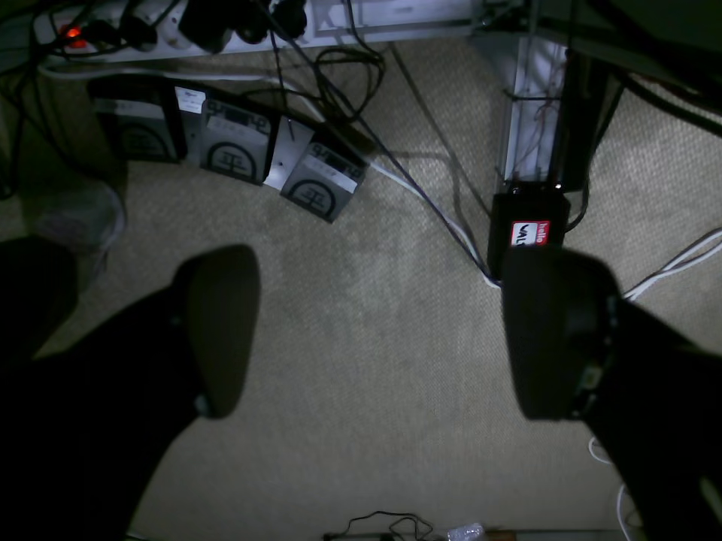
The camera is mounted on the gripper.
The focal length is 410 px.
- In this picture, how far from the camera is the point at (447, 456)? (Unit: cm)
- 99.3 cm
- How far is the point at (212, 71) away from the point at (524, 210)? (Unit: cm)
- 44.5 cm
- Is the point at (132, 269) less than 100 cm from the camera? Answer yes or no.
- Yes
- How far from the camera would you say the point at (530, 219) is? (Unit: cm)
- 54.0 cm
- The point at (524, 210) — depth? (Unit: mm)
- 538 mm
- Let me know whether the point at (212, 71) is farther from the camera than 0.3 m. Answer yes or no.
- Yes
